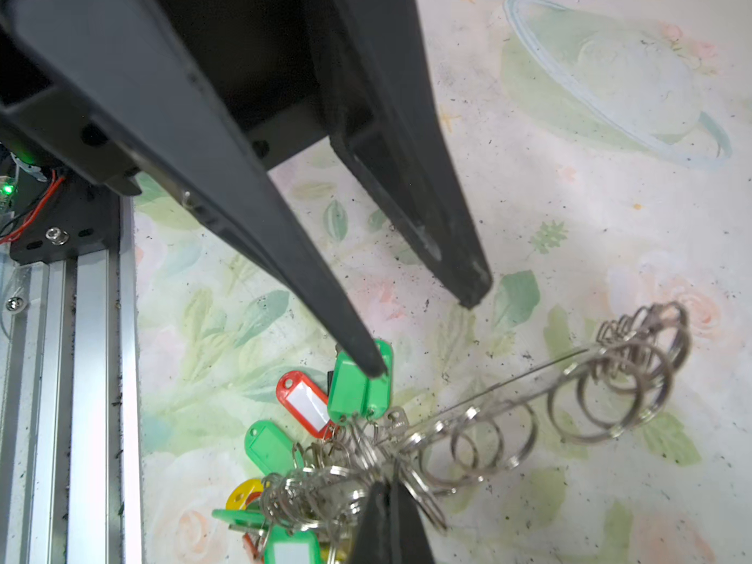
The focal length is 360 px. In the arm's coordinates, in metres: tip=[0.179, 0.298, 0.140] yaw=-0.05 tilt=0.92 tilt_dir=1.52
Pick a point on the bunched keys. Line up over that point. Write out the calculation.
Bunched keys: at (308, 404)
Where the gripper would land: (383, 490)
Error right in the picture: about -0.046 m
Error up in the picture: about 0.045 m
Picture right, in the arm's axes = (cos(yaw), sin(yaw)) = (cos(-0.05), sin(-0.05)) = (0.999, -0.050)
Picture up, in the arm's axes = (-sin(yaw), cos(yaw)) = (0.050, 0.999)
Move = error right * picture right + error up * picture up = -0.046 * (0.999, -0.050) + 0.045 * (0.050, 0.999) = (-0.044, 0.047) m
Target = tip + move = (0.179, 0.298) + (-0.044, 0.047) = (0.135, 0.345) m
Length of the move = sqrt((-0.044)^2 + 0.047^2) = 0.064 m
Lined up before the move (within 0.02 m)? 0.064 >= 0.02, so no
